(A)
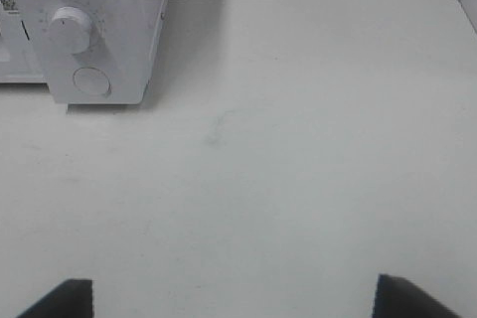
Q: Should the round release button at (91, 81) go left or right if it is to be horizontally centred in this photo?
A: right
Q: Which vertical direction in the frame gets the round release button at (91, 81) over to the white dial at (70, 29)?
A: up
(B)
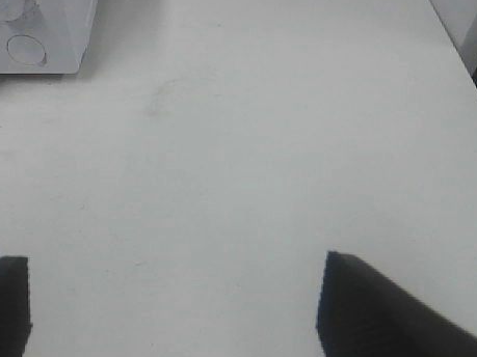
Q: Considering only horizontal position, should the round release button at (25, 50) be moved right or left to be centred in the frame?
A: right
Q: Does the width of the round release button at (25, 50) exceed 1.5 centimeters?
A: Yes
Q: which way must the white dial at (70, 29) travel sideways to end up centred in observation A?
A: right
